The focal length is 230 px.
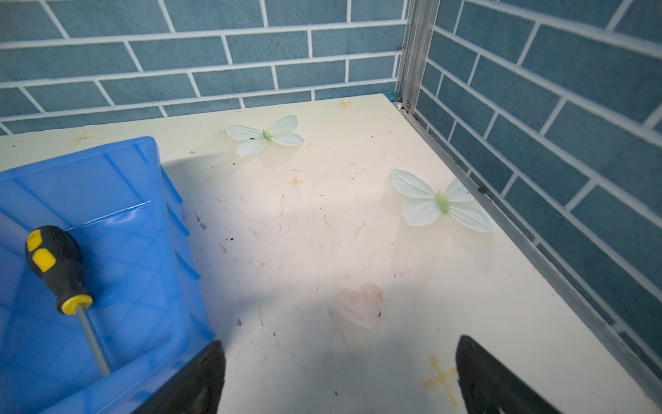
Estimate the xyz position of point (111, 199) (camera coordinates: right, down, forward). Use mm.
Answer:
(-204, -13, 211)

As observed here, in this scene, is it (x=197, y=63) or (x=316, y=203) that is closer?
(x=316, y=203)

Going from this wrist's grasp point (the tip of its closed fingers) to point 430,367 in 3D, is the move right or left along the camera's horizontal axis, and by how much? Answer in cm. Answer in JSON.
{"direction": "right", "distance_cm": 6.3}

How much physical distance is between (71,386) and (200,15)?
1.287ft

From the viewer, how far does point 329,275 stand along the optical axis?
19.5 centimetres

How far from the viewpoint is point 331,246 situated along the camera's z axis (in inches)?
8.38

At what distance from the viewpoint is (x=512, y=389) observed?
2.60 inches

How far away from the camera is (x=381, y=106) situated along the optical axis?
0.39m

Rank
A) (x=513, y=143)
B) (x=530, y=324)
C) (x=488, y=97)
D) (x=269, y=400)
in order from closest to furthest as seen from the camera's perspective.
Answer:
(x=269, y=400)
(x=530, y=324)
(x=513, y=143)
(x=488, y=97)

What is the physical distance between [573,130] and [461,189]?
10.2cm

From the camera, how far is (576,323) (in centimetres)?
17.3

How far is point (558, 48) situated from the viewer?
8.43 inches

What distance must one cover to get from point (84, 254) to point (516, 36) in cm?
46.1

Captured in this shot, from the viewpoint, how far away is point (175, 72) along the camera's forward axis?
1.156 ft

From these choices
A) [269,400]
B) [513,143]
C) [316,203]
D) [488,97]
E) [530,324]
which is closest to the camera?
[269,400]

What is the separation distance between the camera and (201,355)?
8.2 cm

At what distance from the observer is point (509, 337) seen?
0.546 feet

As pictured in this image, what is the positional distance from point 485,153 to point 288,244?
0.942 feet

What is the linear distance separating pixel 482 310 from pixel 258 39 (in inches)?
16.76

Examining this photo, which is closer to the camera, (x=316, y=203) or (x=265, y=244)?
(x=265, y=244)

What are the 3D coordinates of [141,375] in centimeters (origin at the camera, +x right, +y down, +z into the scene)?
(-8.2, 6.3, 9.8)

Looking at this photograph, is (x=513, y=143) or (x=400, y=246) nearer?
(x=400, y=246)

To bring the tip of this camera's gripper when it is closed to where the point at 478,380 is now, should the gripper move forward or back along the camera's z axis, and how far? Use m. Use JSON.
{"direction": "back", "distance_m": 0.017}

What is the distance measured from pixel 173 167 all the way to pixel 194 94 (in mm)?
165

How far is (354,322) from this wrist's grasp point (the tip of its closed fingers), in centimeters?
8.1

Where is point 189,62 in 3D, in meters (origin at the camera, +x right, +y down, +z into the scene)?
(-0.220, -0.213, 0.349)

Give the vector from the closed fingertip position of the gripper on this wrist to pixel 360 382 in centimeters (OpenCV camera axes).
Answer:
(1.6, 4.9, 5.3)
